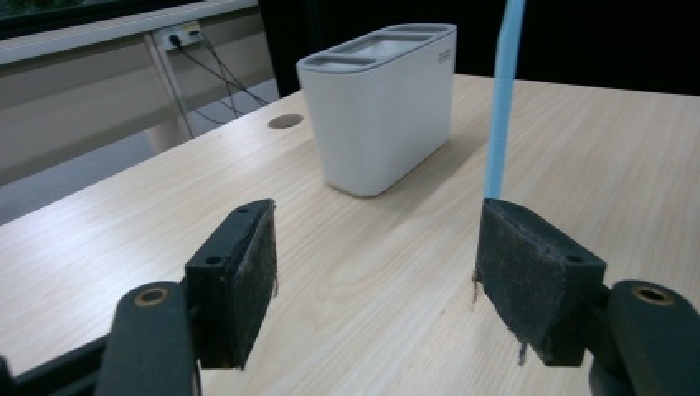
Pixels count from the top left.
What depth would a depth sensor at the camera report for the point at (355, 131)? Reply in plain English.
About 27.8cm.

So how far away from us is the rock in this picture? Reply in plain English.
I can't see the rock here.

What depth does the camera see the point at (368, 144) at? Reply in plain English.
It's about 28.5cm away.

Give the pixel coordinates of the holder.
(380, 106)

